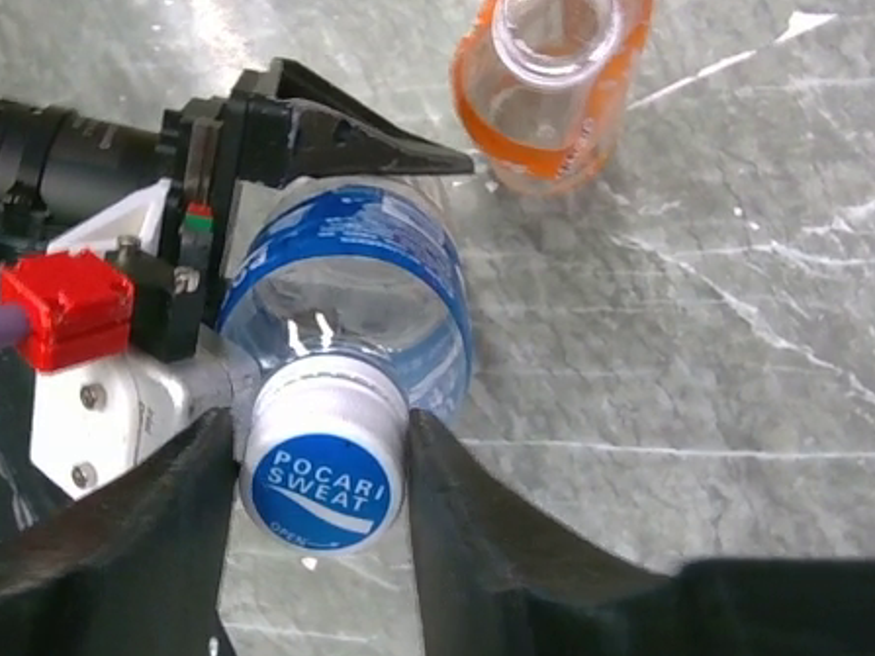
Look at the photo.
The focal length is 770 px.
Does the blue label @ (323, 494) measure more than 10 mm in width?
(A) No
(B) Yes
=> (B)
In image coordinates, is the orange-liquid bottle located right or left of the blue label?
(A) right
(B) left
=> (A)
From what you can see on screen, is the orange-liquid bottle up or down from the blue label?
(A) down
(B) up
=> (B)
